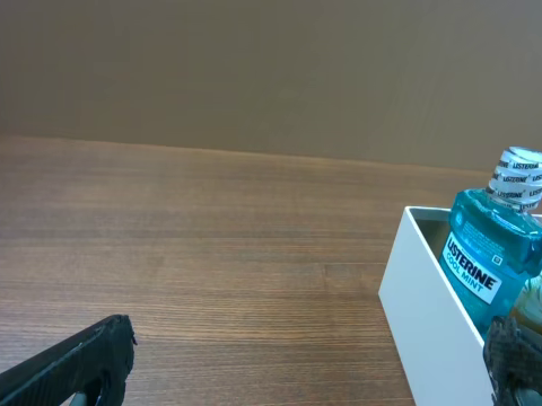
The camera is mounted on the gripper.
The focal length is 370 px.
The white printed label near (x=482, y=282) lies to the gripper's right.
To center on the mouthwash bottle near (x=497, y=252), the arm must translate right.
Only counting the approach direction, the white printed label near (x=482, y=282) is forward of the fingertip plane by 14 centimetres.
Along the gripper's pointing direction, the mouthwash bottle near (x=497, y=252) lies ahead of the fingertips by 13 centimetres.
